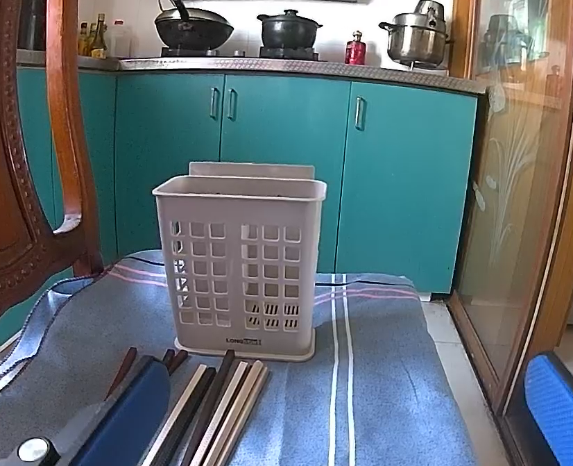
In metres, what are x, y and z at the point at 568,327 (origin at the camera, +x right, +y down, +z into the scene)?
(0.966, 0.334, 1.226)

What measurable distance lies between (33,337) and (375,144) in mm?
1158

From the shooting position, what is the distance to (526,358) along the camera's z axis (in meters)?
0.80

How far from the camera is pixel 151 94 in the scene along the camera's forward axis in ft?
4.54

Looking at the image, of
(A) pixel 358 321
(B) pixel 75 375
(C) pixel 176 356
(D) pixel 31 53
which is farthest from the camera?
(D) pixel 31 53

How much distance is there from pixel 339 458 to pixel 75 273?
38.5 centimetres

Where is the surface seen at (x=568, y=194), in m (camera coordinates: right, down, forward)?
(0.531, -0.075, 0.685)

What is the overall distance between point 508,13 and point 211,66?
0.96 m

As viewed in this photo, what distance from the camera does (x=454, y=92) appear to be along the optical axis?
122.7cm

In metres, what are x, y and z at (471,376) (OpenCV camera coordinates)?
(0.488, 0.391, 1.031)

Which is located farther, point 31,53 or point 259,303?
point 31,53

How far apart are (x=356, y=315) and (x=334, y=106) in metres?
1.00

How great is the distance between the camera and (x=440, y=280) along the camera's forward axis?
1417 millimetres

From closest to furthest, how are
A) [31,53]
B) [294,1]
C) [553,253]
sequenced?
[553,253] → [31,53] → [294,1]

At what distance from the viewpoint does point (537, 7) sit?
2.703 feet

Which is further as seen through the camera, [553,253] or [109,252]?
[109,252]

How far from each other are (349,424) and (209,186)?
245 mm

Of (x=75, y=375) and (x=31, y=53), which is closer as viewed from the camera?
(x=75, y=375)

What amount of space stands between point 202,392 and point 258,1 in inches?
70.15

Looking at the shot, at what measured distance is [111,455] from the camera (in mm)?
79

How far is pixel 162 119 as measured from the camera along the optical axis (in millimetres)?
1400

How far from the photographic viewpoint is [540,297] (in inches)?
29.56

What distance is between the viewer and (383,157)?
132.8cm
